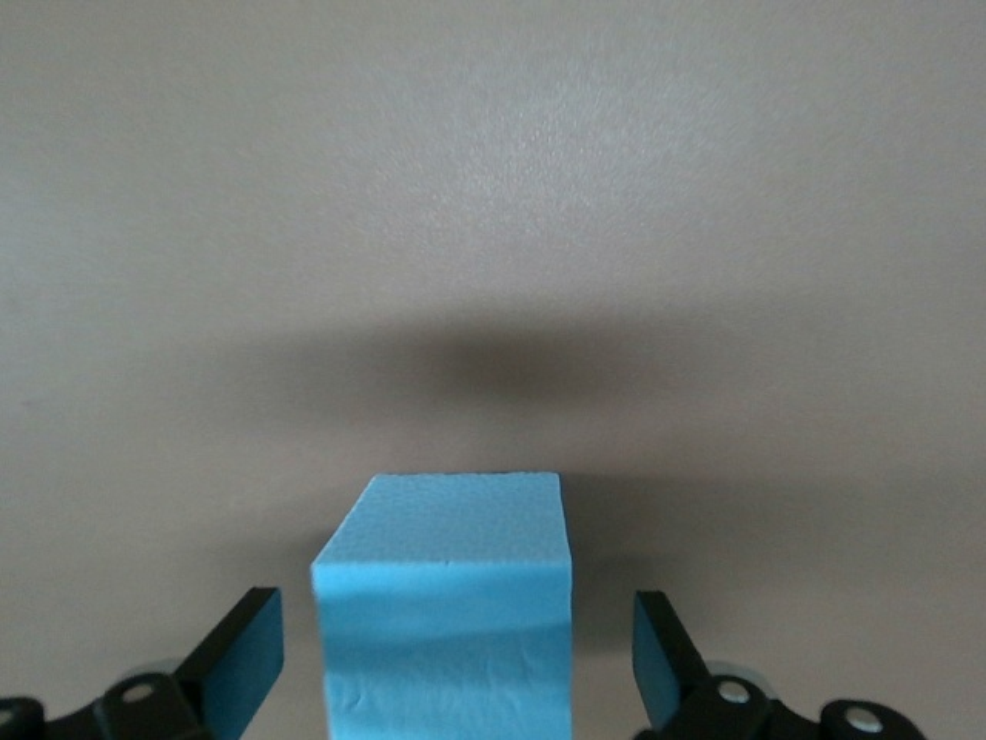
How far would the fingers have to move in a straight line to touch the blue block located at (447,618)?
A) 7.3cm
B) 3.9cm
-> B)
